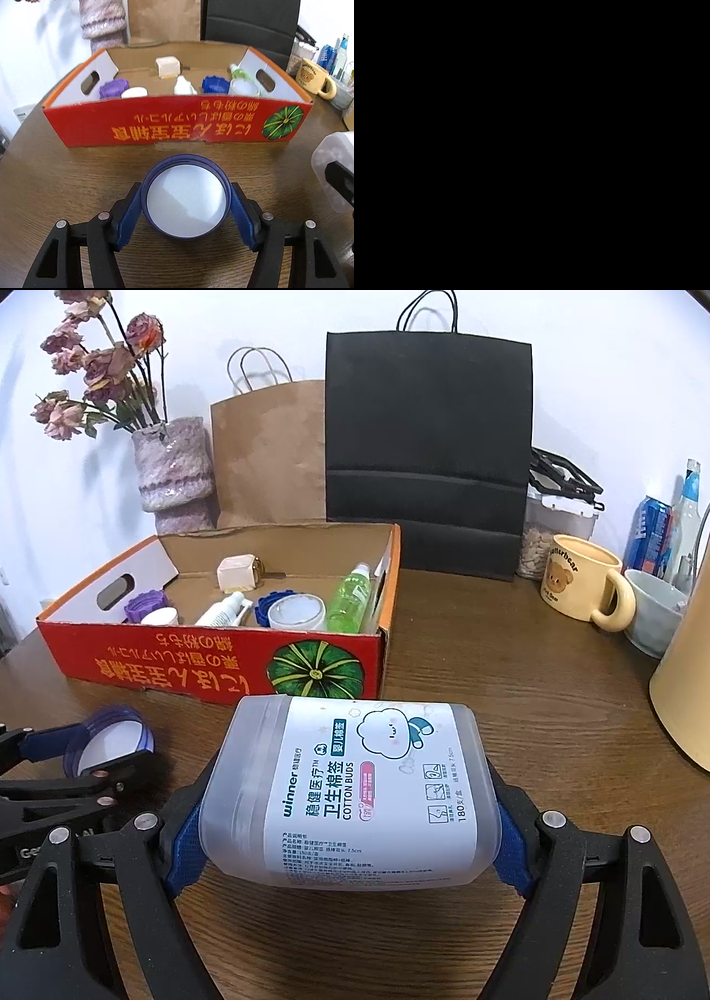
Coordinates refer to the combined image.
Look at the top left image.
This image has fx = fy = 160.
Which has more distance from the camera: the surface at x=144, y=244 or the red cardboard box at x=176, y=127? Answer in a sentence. Out of the red cardboard box at x=176, y=127 and the surface at x=144, y=244, the one further from the camera is the red cardboard box at x=176, y=127.
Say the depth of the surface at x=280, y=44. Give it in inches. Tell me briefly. The depth at the surface at x=280, y=44 is 11.5 inches.
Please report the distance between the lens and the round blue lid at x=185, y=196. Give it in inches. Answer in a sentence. The distance from the camera to the round blue lid at x=185, y=196 is 4.5 inches.
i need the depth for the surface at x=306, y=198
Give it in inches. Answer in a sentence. In this image, the depth of the surface at x=306, y=198 is roughly 5.1 inches.
